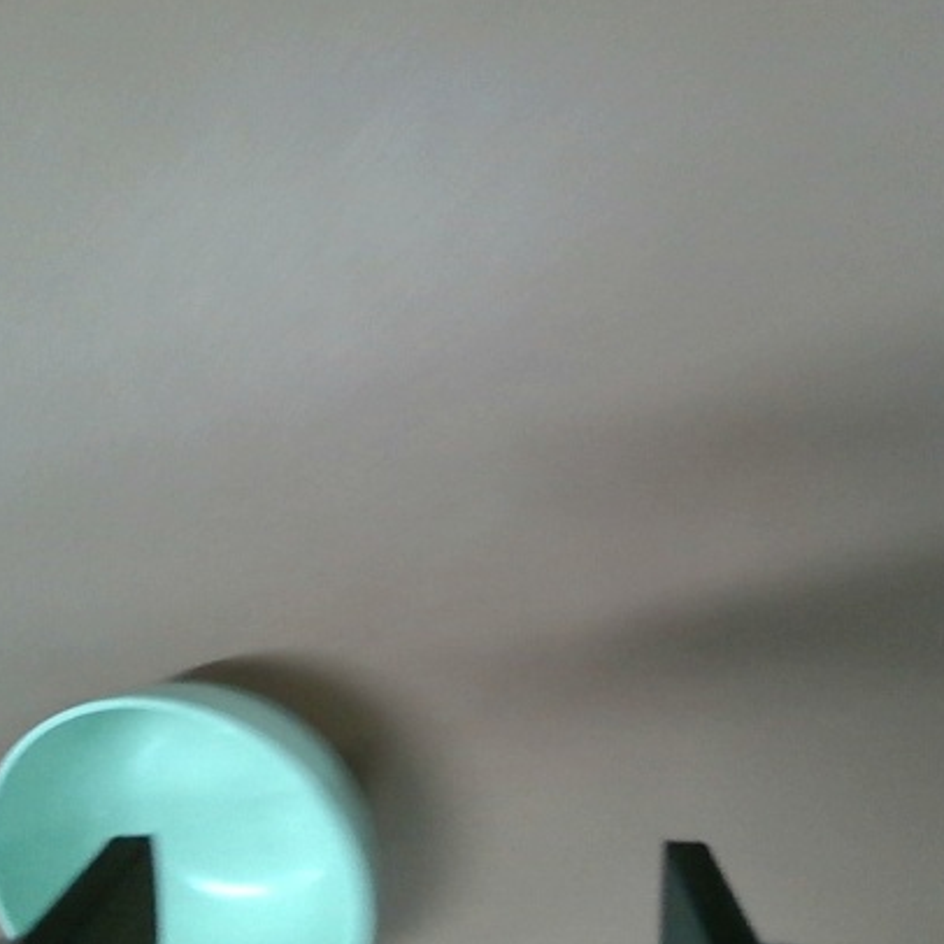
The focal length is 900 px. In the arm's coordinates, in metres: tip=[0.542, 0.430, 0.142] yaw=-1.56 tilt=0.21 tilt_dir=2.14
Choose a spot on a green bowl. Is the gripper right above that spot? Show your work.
Green bowl: pixel (229, 847)
Spot straight below the gripper: (519, 617)
Error right in the image ≈ -0.104 m
Error up in the image ≈ -0.086 m
Image right, in the arm's axes = (cos(yaw), sin(yaw)) = (cos(-1.56), sin(-1.56)) = (0.011, -1.000)
Image up, in the arm's axes = (-sin(yaw), cos(yaw)) = (1.000, 0.011)
Move = error right * image right + error up * image up = -0.104 * (0.011, -1.000) + (-0.086) * (1.000, 0.011) = (-0.087, 0.103) m
New position = tip + move = (0.542, 0.430) + (-0.087, 0.103) = (0.455, 0.533) m
Distance to move = sqrt((-0.087)^2 + 0.103^2) = 0.135 m
Lined up (within 0.02 m)? 0.135 >= 0.02, so no
